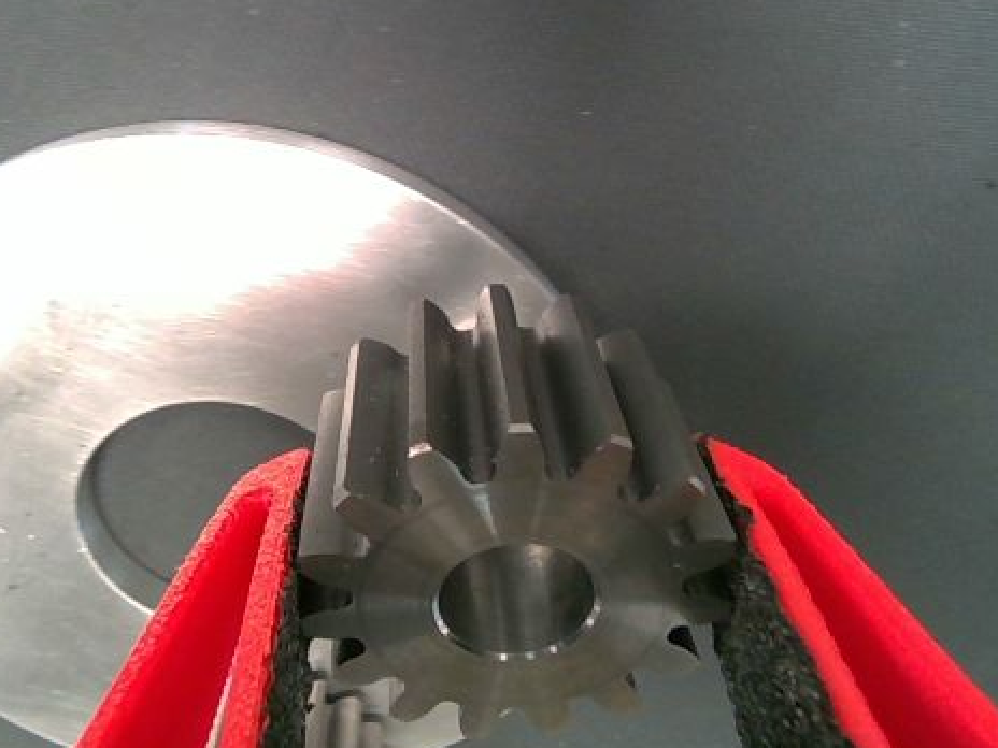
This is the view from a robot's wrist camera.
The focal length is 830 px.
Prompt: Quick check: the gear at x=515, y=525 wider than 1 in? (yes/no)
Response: Yes.

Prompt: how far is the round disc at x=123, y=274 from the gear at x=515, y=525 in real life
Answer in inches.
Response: Roughly 2.9 in.

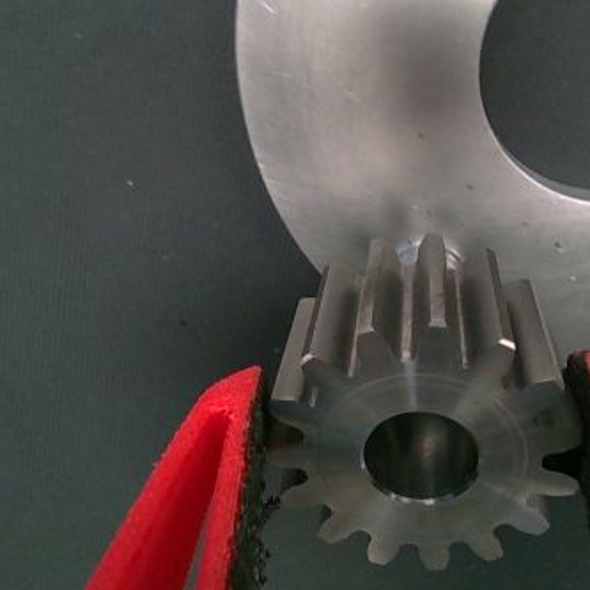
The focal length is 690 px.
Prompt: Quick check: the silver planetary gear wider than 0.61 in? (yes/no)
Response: Yes.

